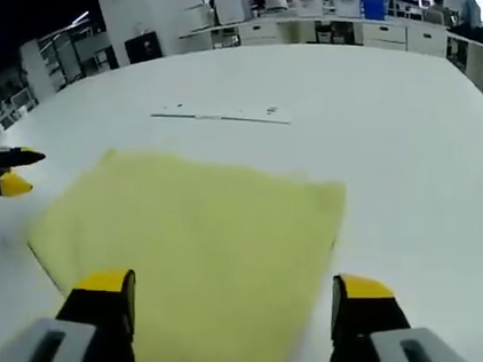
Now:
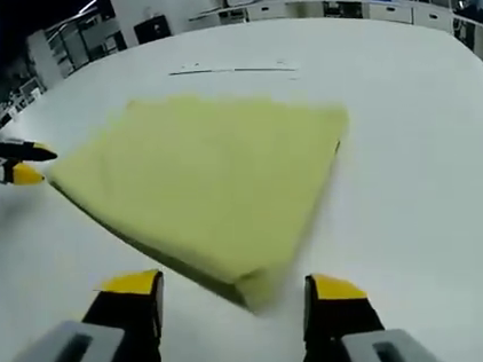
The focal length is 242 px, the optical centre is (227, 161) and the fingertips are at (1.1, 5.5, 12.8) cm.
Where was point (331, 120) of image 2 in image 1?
[327, 207]
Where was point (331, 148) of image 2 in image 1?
[327, 245]
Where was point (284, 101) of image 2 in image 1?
[273, 173]
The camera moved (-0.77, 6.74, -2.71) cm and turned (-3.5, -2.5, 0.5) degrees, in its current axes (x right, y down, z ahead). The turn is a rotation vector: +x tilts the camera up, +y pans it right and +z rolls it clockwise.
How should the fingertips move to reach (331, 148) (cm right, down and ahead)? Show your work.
Match in image 1: (327, 245)
Lens distortion: too large to triangulate
Estimated depth ≈ 19.4 cm
Right of the camera ≈ 9.0 cm
Down from the camera ≈ -1.1 cm
From the fingertips = (right, down, depth) - fingertips = (9.0, -1.1, 19.4) - (1.1, 5.5, 12.8) = (7.9, -6.6, 6.6) cm
Would the fingertips close on that exact spot? no
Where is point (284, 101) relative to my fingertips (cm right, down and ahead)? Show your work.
Match in image 1: (273, 173)
Lens distortion: small
With the camera's turn undone = (273, 173) rotated by (3.5, 2.5, -0.5) degrees = (284, 158)
Shift in y = 158 - 101 = 57 px
Pixels from centre = 158 - 161 = -3 px
Depth = (focal length * move down - pixels from centre * move ahead) / shift = (242 * 6.74 - (-3) * (-2.71)) / 57 = (1631.08 - 8.13) / 57 = 1622.95 / 57 = 28.5 cm
Right of the camera ≈ 7.0 cm
Down from the camera ≈ -7.3 cm
From the fingertips = (right, down, depth) - fingertips = (7.0, -7.3, 28.5) - (1.1, 5.5, 12.8) = (5.9, -12.8, 15.7) cm
Would the fingertips close on that exact spot? no
